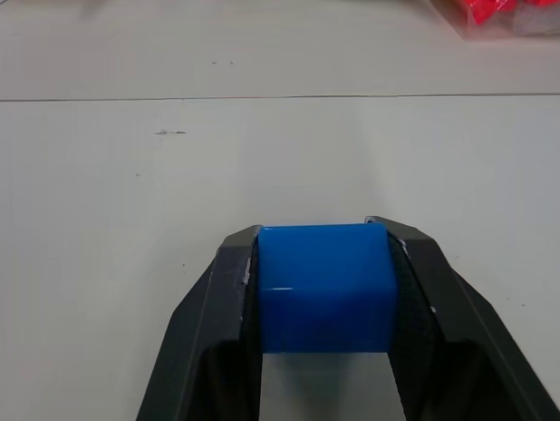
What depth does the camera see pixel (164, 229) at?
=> 124 millimeters
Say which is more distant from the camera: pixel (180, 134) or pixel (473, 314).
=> pixel (180, 134)
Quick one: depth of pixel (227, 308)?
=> 62 millimeters
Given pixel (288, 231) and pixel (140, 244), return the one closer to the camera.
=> pixel (288, 231)
